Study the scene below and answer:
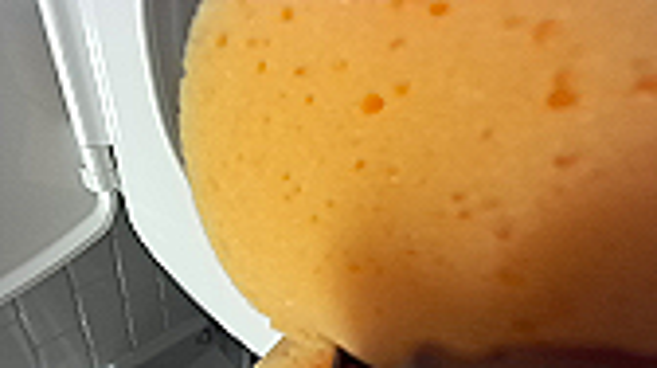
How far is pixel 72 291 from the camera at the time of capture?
0.623 metres

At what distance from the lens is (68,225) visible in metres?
0.290

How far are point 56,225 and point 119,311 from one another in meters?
0.532

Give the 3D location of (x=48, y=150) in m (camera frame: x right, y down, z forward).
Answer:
(-0.220, -0.030, 0.276)

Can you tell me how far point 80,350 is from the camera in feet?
2.208

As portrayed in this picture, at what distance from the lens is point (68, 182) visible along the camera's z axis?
0.286m

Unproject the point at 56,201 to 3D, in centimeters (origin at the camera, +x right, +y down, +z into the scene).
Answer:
(-21.9, 1.2, 28.4)

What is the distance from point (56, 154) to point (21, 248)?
0.081 meters

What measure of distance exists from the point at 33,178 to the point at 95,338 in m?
0.573

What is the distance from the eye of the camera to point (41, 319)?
1.947ft

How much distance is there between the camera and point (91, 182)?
0.287m

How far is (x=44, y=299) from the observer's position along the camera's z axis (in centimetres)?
58.8

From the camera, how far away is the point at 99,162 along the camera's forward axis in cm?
28.1
